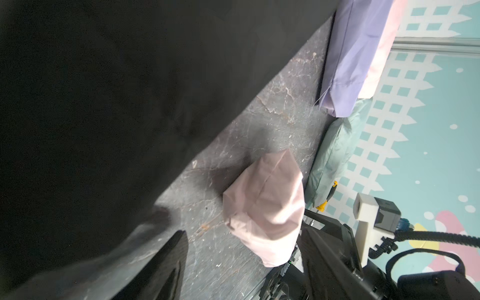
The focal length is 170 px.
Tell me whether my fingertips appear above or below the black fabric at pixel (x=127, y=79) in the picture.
below

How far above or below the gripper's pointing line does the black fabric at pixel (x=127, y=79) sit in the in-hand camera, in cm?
up: 8.1

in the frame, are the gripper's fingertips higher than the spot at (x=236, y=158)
no

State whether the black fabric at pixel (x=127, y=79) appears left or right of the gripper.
left

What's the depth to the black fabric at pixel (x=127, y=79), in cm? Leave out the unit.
5.9

